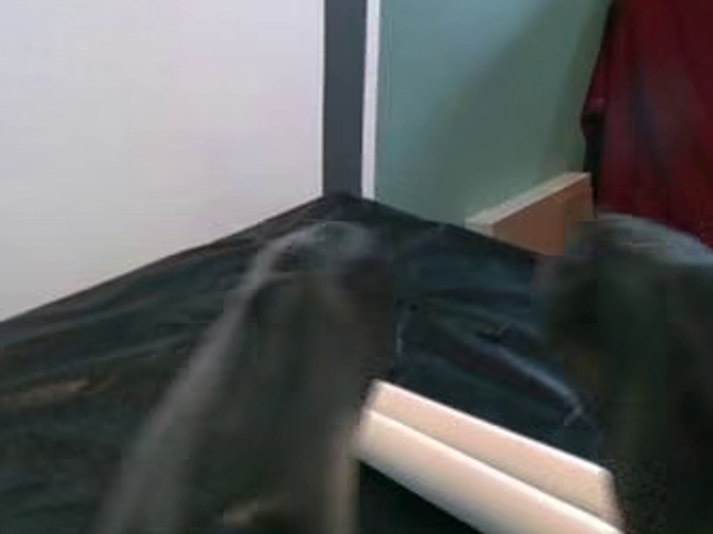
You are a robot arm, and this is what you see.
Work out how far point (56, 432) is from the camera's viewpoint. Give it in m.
0.616 m.
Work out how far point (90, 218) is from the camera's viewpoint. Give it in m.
0.870 m.
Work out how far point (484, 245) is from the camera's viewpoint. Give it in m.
0.933 m.
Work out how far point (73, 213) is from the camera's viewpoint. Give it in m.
0.856 m.
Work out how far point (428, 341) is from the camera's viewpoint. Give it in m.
0.749 m.
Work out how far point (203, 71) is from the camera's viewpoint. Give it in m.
0.922 m.
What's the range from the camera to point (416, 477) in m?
0.531 m or so.
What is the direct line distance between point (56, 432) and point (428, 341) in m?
It's about 0.305 m.
